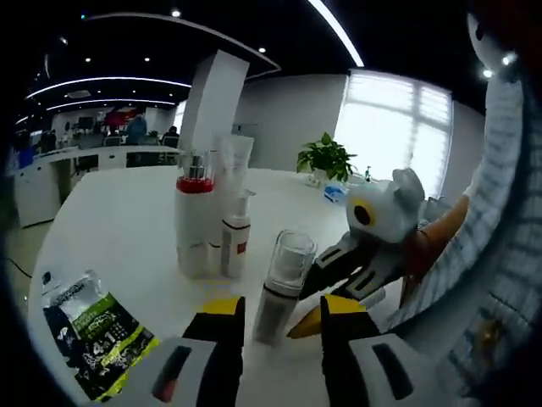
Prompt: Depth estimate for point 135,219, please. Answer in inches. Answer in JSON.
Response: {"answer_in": 11.1}

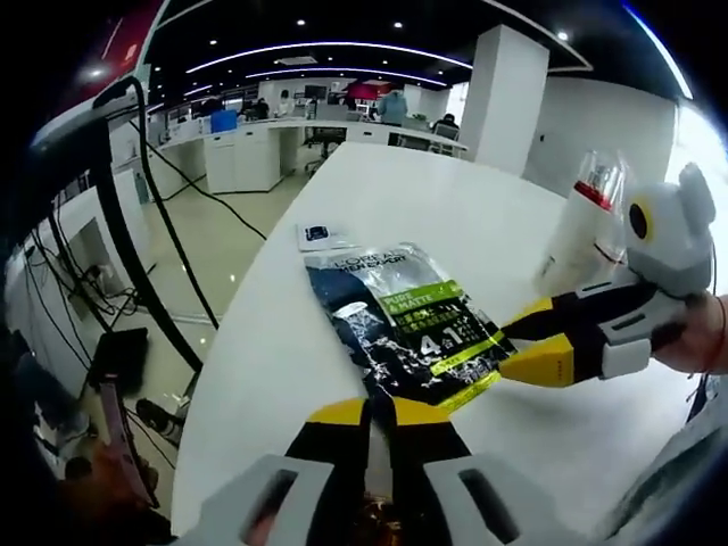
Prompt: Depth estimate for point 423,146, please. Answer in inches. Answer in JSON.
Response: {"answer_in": 99.8}

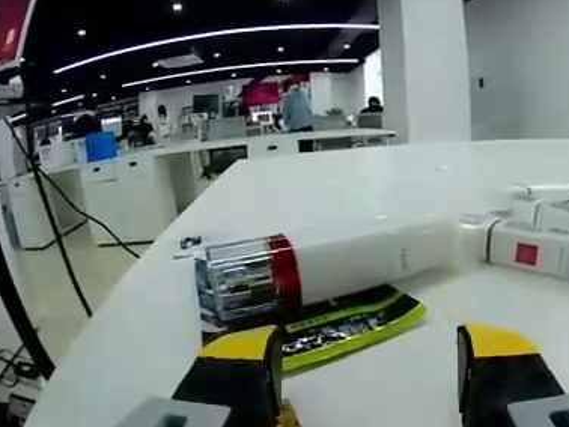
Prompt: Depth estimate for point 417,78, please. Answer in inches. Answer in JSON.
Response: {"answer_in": 100.3}

